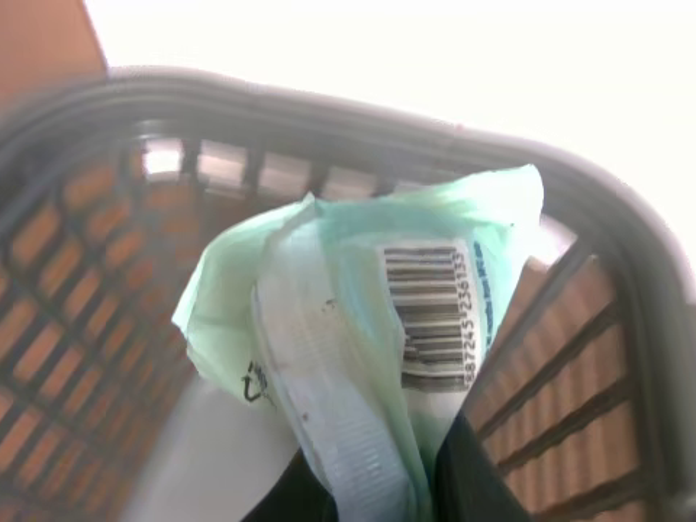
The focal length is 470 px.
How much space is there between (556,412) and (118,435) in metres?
0.265

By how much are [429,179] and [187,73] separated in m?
0.122

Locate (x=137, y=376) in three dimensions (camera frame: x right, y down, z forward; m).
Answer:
(-0.137, 0.075, 0.319)

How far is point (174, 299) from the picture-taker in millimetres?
331

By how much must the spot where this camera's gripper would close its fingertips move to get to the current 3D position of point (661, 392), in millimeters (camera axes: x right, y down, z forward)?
(107, 14, 66)

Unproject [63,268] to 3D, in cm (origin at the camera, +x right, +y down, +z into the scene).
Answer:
(-14.0, 0.4, 24.4)

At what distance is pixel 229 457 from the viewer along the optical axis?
1.172 feet

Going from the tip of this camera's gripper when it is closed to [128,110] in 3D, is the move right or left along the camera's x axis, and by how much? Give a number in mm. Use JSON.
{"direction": "left", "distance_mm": 109}

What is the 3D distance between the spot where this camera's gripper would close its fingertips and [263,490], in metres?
0.290

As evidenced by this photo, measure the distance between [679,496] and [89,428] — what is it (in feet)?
0.956

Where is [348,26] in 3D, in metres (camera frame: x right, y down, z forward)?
(0.001, -0.196, 0.393)

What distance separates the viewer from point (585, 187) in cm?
20.5

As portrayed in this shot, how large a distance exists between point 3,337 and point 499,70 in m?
0.377

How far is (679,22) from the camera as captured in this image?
0.323m

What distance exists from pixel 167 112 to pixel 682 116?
39.5cm

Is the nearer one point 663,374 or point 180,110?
point 663,374

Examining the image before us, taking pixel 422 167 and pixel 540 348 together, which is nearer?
pixel 422 167

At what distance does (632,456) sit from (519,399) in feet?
0.338

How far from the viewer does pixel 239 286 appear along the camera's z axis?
122 mm

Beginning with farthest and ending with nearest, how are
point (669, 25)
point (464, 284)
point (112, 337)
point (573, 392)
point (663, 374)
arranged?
point (669, 25), point (112, 337), point (573, 392), point (663, 374), point (464, 284)

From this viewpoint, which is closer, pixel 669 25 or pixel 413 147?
pixel 413 147

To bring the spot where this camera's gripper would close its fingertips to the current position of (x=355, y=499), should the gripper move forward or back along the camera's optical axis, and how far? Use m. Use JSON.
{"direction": "back", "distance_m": 0.028}

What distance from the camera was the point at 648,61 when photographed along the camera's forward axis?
0.347 m

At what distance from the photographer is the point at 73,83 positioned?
0.218 metres

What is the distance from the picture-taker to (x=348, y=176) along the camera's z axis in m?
0.237

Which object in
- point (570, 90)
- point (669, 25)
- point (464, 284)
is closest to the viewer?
point (464, 284)

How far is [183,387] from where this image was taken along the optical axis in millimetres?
379
